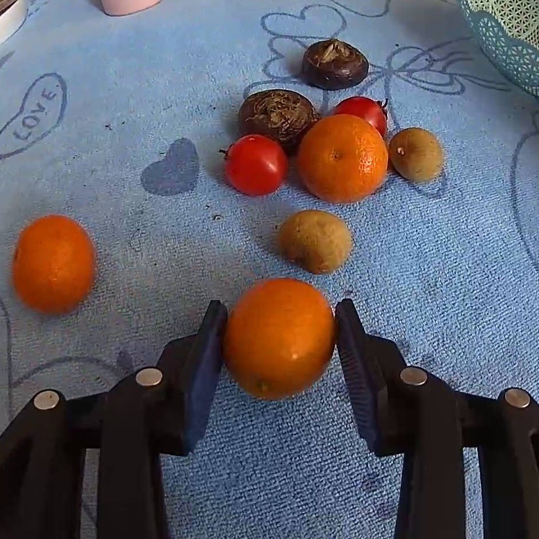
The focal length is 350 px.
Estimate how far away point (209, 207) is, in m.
0.159
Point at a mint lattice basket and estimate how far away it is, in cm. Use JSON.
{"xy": [522, 33], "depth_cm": 29.0}
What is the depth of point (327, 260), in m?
0.130
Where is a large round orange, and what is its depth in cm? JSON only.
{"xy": [279, 339], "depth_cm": 9.9}
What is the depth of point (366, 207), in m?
0.164
